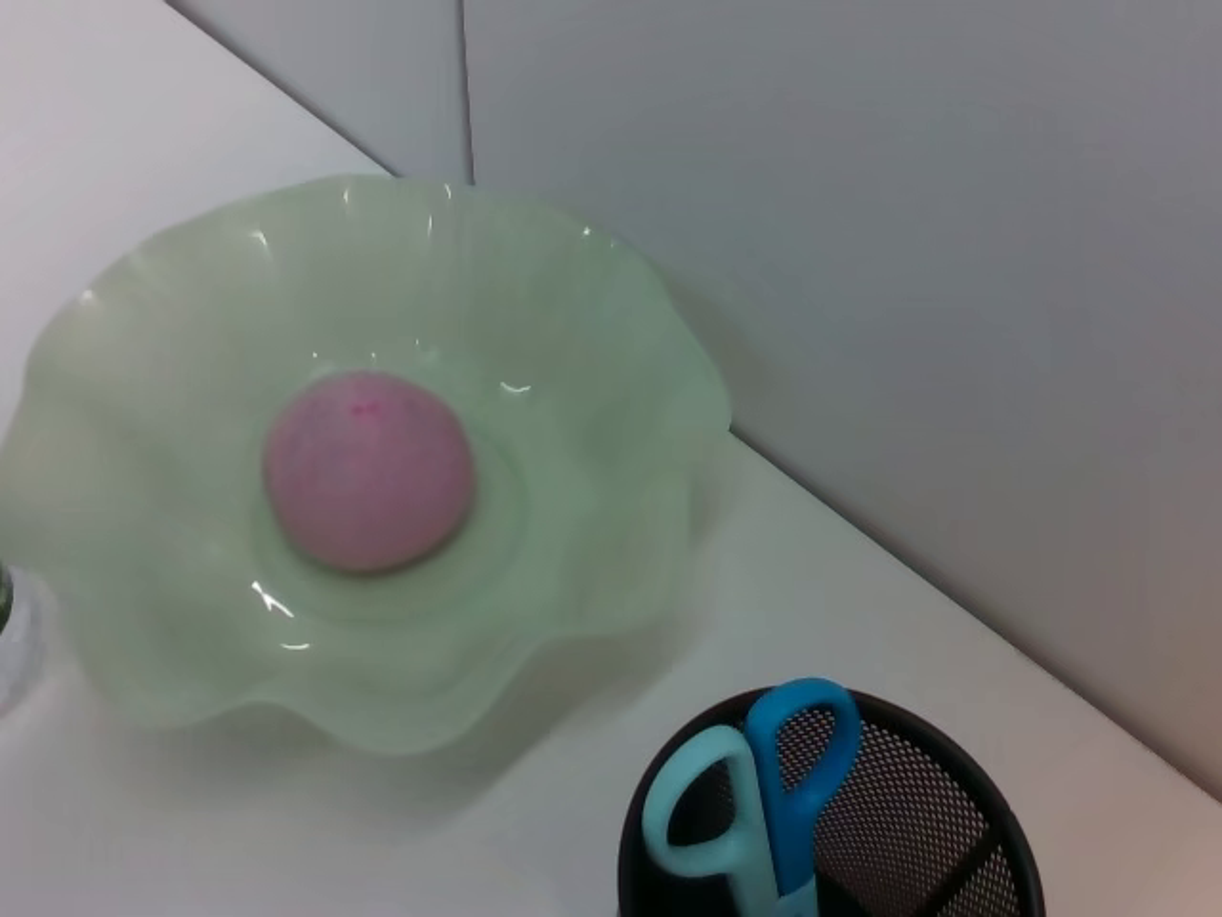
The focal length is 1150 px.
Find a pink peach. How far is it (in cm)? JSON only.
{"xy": [365, 472], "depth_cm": 35.1}
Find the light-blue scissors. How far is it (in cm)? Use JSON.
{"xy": [774, 784], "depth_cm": 23.8}
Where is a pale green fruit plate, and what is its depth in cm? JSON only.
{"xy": [631, 325], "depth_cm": 39.5}
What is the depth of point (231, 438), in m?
0.40
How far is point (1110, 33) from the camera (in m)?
0.25
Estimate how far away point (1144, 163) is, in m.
0.26
